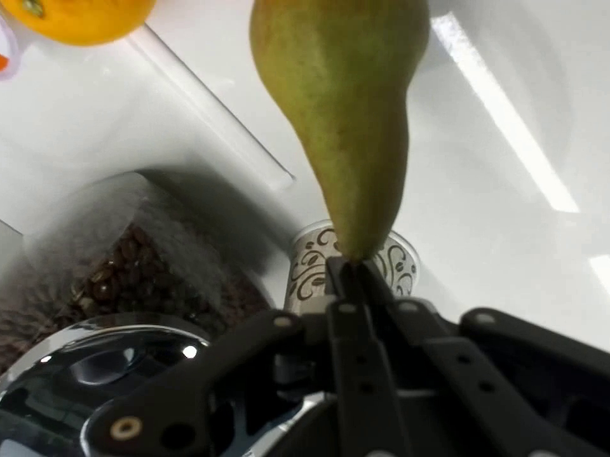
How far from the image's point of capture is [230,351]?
0.106 meters

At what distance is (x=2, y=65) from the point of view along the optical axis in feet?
0.668

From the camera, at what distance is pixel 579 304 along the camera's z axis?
0.993ft

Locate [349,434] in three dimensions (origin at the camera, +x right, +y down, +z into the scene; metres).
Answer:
(0.007, 0.033, 0.075)

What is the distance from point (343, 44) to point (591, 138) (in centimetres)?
14.5

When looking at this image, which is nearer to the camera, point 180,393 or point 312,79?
point 180,393

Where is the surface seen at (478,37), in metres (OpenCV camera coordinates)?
(0.070, -0.079, 0.198)

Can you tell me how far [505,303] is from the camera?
0.317 meters

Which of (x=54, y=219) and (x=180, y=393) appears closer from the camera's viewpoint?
(x=180, y=393)

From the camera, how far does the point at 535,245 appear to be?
27.5cm

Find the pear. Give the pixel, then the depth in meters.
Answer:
[345,95], 0.140 meters

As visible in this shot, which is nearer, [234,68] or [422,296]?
[234,68]

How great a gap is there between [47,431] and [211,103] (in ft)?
0.578

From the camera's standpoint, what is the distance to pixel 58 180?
0.328m

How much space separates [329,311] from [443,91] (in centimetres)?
13.7

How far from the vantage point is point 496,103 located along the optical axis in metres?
0.217

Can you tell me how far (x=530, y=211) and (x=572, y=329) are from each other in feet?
0.376

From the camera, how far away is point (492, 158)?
239 mm
